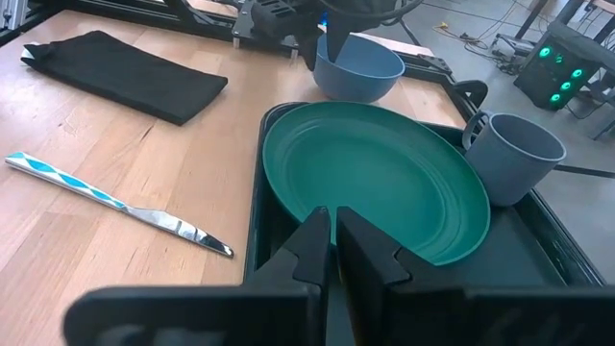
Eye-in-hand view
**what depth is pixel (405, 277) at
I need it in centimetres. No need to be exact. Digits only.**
6

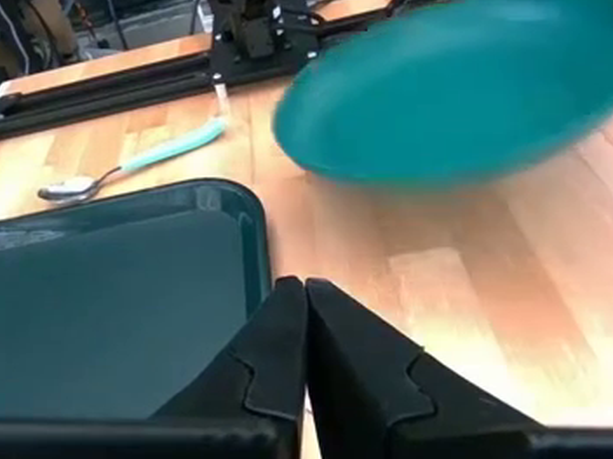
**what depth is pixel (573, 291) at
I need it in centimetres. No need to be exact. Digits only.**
37

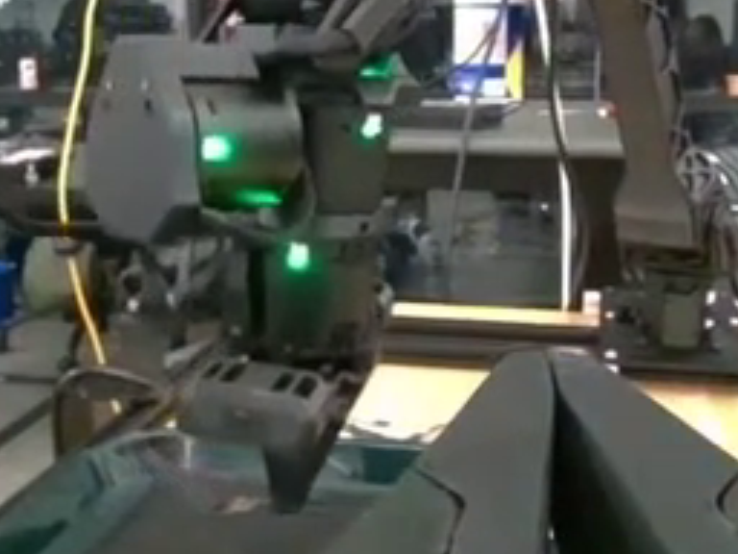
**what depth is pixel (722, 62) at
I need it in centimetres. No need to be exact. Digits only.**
321

